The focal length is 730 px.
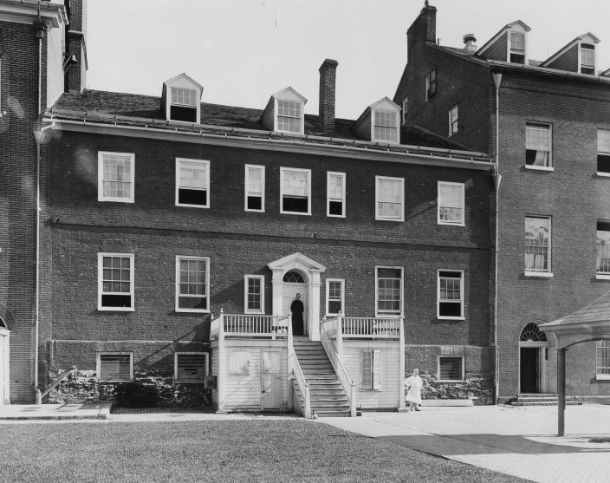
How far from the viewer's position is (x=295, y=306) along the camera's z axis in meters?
26.3

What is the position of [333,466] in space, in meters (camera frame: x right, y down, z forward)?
(0.48, 3.87, 12.48)

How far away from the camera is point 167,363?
80.1 ft

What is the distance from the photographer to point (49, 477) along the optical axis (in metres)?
11.2

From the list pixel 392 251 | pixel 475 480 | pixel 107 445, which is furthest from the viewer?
pixel 392 251

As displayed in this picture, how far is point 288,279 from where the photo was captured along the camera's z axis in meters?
26.4

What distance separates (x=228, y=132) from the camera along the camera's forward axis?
25704mm

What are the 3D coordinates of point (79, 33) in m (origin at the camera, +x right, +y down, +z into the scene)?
(-9.16, -8.44, 29.38)

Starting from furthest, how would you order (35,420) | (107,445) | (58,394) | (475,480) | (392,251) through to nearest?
(392,251)
(58,394)
(35,420)
(107,445)
(475,480)

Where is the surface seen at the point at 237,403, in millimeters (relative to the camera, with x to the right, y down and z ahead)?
(-2124, 5123, 22917)

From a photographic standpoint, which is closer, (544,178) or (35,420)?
(35,420)

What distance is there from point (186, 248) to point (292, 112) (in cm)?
676

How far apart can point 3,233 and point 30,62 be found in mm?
5688

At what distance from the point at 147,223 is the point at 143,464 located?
44.0 feet

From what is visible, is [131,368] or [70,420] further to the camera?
[131,368]

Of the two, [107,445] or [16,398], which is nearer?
[107,445]

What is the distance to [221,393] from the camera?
22.7m

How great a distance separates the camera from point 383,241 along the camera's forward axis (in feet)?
89.8

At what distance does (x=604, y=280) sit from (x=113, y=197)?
1957 centimetres

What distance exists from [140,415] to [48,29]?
43.0ft

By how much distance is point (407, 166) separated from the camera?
92.0ft

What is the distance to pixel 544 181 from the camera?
2924 centimetres

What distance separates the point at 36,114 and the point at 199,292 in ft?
26.1
